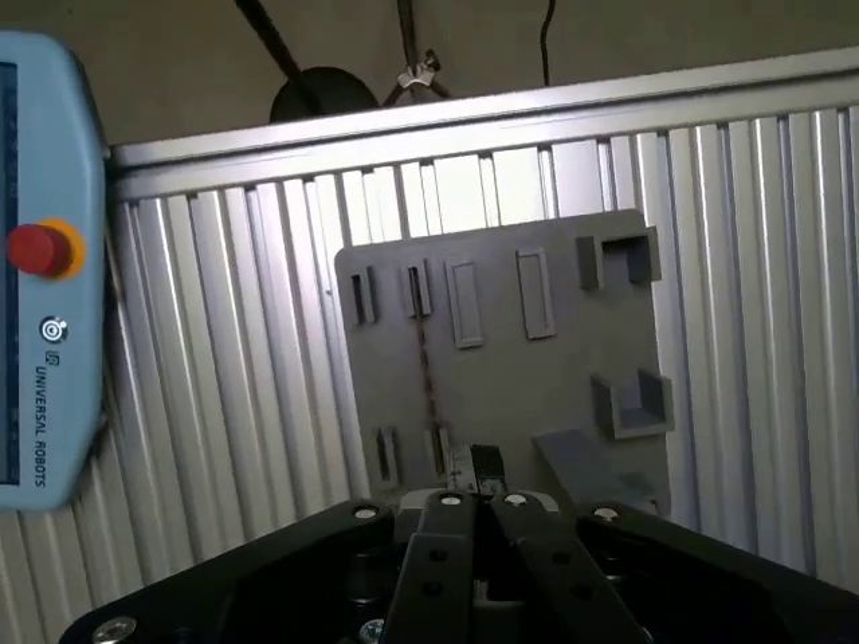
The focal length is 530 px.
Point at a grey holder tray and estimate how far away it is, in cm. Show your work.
Position in the image: (532, 311)
Edge pixels: (356, 395), (656, 360)
Apparent size = √((656 - 356)² + (395 - 360)²) = 302 px
True size ≈ 20.4 cm
Depth = focal length × true size / apparent size = 530 × 20.4 / 302 = 35.8 cm
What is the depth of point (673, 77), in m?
0.34
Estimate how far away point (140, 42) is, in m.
1.09
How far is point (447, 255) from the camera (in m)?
0.35
